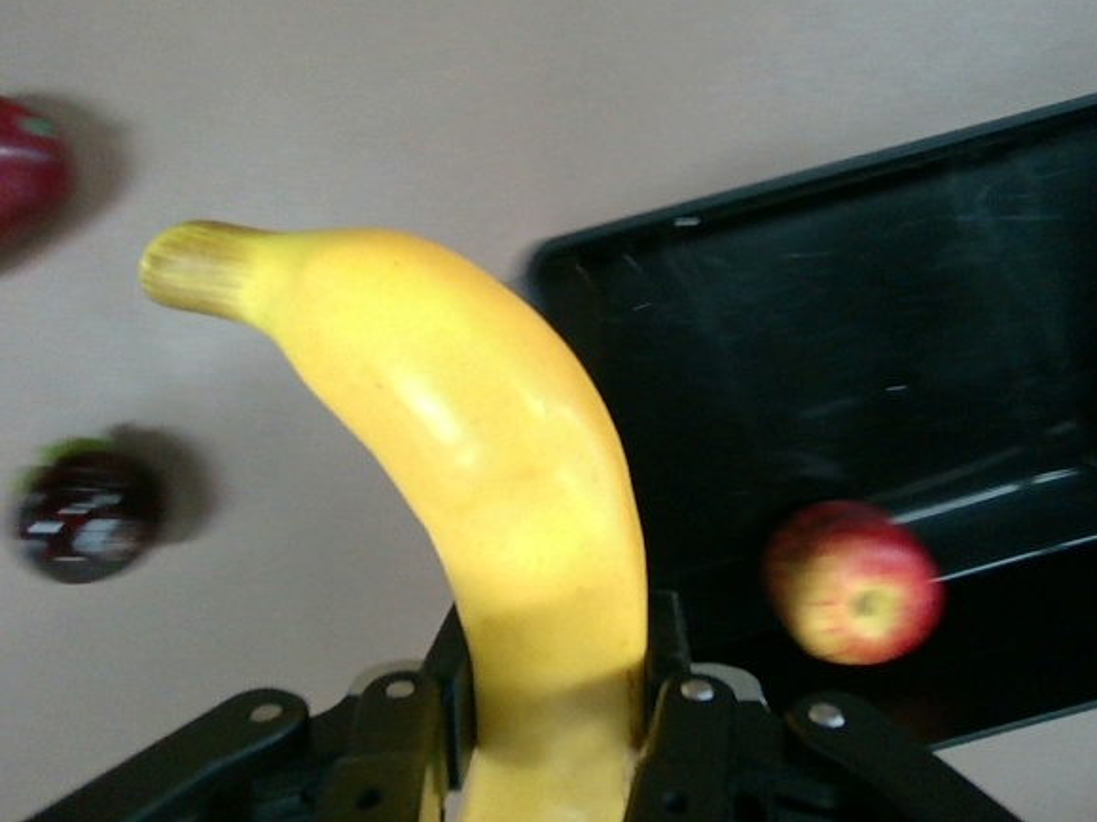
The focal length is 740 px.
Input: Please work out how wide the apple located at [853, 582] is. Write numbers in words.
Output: seven centimetres
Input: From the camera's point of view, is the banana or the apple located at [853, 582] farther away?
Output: the apple
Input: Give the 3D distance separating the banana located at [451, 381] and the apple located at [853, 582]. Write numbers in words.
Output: twenty-six centimetres
